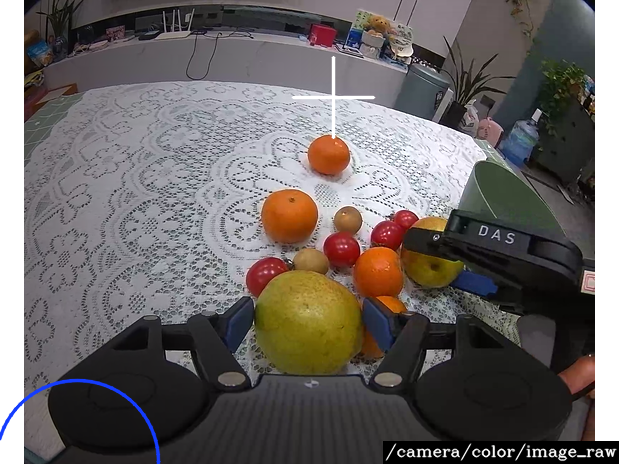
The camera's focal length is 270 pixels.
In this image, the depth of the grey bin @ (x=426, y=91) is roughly 1211mm.
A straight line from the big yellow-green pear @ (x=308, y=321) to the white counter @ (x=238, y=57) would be 1514mm long.
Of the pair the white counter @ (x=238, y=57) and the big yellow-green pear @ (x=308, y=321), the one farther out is the white counter.
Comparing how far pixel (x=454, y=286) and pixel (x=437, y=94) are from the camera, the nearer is pixel (x=454, y=286).
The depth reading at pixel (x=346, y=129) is 389mm.
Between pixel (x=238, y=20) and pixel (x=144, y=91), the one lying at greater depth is pixel (x=238, y=20).
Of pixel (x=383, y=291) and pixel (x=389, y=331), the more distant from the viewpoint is pixel (x=383, y=291).
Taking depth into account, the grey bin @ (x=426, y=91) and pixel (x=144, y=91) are 1378mm apart.
